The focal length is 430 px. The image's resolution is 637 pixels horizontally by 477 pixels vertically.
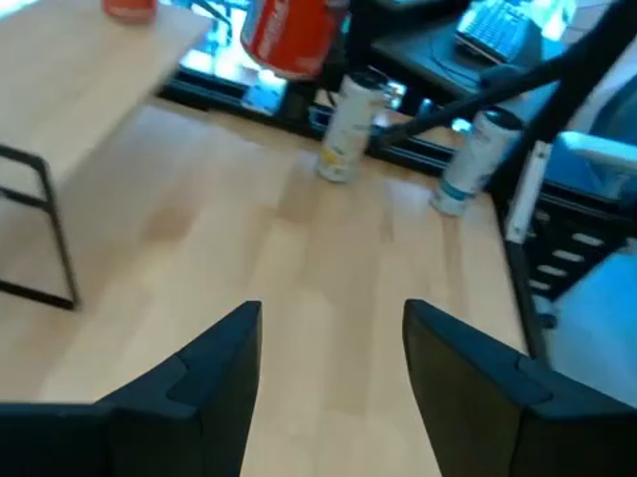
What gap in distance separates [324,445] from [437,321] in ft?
1.078

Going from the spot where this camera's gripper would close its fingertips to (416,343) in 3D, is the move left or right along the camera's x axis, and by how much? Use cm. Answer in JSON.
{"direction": "right", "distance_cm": 1.9}

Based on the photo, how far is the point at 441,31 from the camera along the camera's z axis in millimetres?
1021

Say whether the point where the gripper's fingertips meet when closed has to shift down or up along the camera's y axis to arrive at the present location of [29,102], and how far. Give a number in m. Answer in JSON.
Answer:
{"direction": "up", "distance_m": 0.141}

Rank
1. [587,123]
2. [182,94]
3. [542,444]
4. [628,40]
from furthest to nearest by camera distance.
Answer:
[587,123]
[182,94]
[628,40]
[542,444]

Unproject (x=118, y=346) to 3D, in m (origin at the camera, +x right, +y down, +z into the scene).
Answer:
(-0.185, 0.100, 0.383)

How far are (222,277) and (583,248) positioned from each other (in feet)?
2.085

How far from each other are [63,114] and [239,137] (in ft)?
1.028

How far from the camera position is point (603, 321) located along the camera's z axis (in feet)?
6.076

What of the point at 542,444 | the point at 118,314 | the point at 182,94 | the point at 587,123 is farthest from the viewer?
the point at 587,123

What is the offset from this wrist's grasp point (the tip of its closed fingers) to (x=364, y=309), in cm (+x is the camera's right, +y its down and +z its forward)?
(4.8, 6.0, 38.2)

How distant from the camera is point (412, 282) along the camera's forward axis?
0.543m

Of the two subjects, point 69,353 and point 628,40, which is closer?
point 69,353

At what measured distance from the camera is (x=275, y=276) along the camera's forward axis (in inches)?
19.29

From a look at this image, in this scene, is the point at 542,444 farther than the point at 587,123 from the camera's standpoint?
No

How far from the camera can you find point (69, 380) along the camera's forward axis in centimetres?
35.1

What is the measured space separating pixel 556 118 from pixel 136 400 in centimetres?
69.4

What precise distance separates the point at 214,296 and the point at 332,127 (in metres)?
0.287

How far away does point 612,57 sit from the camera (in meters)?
0.550

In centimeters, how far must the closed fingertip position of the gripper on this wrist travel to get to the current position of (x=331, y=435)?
31.6

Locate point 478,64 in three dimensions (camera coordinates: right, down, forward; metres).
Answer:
(0.338, -0.372, 0.939)

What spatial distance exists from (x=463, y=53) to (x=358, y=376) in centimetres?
80.1

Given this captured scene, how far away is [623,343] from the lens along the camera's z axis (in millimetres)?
1790

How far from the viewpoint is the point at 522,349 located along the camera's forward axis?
1.705 ft

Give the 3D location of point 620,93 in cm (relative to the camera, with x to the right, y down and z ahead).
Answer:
(107.4, -51.9, 160.3)

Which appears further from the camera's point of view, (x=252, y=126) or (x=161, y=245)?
(x=252, y=126)

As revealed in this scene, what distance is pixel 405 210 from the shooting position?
64.1 cm
